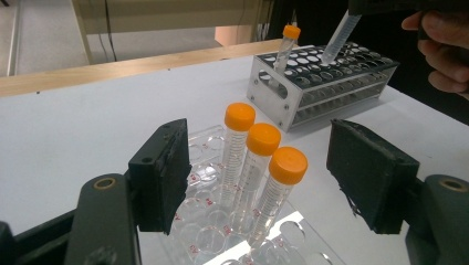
Question: I'm curious, is the orange screw cap at (240, 114) narrower than 1.9 inches?
Answer: yes

Question: In the image, is the orange-capped tube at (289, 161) down or up with respect to the orange screw cap at (240, 114)?
Answer: down

